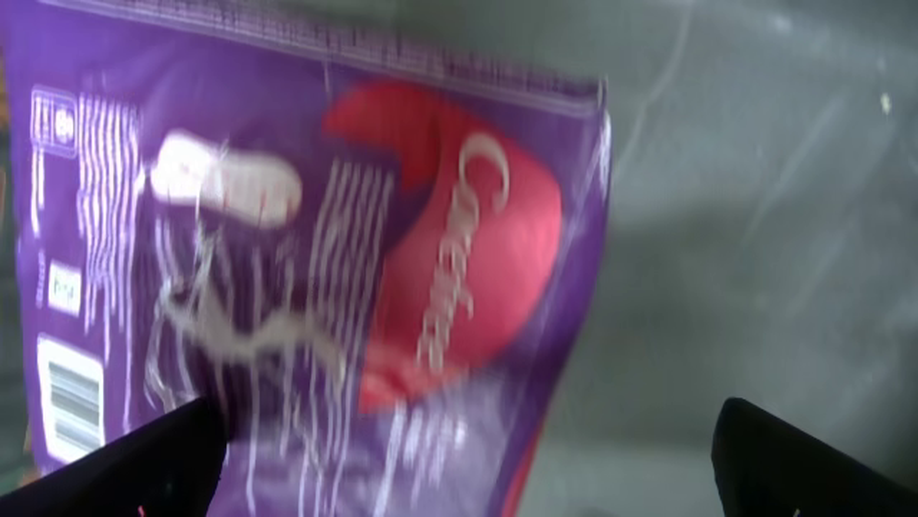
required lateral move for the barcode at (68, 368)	left
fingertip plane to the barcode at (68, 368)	0.9 centimeters
